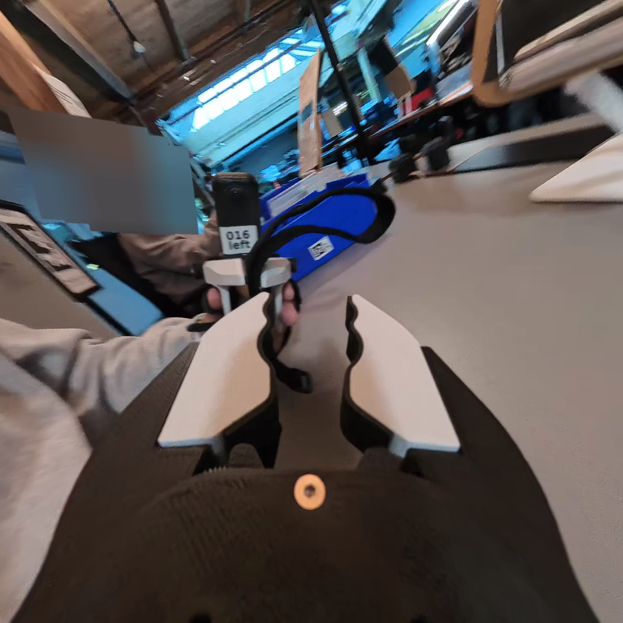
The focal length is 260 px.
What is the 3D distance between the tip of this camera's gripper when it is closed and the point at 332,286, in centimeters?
28.2

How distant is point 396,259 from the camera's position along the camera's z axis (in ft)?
1.268

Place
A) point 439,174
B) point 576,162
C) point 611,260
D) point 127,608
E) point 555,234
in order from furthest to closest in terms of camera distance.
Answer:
point 439,174
point 576,162
point 555,234
point 611,260
point 127,608

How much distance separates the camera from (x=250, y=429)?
0.069m

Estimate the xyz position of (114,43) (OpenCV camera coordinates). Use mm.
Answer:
(-2807, -3821, 3728)

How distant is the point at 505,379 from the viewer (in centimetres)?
17.8

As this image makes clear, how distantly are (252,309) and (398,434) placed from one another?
0.074 m

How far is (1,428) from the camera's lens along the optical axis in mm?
241

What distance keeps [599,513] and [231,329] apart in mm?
177

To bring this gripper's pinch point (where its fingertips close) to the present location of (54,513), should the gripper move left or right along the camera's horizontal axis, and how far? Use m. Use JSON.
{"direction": "left", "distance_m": 0.208}

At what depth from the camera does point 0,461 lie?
225mm

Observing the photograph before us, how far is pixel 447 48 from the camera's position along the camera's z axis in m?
2.310

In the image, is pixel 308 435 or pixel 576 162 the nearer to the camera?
pixel 308 435

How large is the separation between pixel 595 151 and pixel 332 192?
16.14 inches

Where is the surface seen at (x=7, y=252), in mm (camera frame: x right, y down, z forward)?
(-3556, -689, 3059)

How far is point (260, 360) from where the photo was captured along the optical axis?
0.086m

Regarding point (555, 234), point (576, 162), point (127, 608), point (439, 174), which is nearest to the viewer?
point (127, 608)

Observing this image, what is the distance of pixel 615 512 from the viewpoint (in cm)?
11.2

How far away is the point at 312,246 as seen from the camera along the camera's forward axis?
0.493m

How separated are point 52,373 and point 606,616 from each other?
0.476 m

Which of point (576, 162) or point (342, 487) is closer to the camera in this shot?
point (342, 487)

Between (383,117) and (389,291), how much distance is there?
5091mm

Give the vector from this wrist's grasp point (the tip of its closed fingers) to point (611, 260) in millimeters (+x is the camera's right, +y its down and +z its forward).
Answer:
(238, -34, 62)

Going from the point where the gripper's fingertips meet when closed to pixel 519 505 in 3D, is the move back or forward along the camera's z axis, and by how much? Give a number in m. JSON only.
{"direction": "back", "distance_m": 0.093}

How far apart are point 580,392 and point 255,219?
0.290 m

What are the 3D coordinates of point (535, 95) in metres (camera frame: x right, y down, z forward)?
(1.424, -1.370, 1.659)

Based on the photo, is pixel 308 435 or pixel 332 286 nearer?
pixel 308 435
